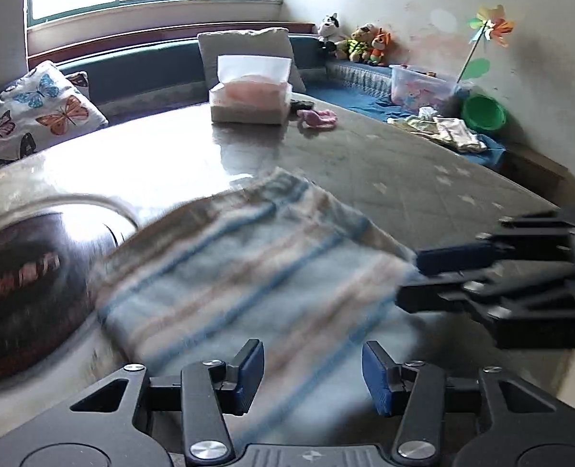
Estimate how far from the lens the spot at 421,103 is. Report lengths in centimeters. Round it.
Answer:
~175 centimeters
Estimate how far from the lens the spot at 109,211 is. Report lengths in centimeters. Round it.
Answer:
~34 centimeters
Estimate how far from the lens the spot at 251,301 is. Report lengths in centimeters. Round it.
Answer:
~21 centimeters
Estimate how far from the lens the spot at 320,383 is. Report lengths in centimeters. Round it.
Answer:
~17 centimeters
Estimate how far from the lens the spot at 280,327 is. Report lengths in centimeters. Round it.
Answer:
~20 centimeters
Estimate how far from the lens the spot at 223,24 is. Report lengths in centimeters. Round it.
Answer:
~230 centimeters
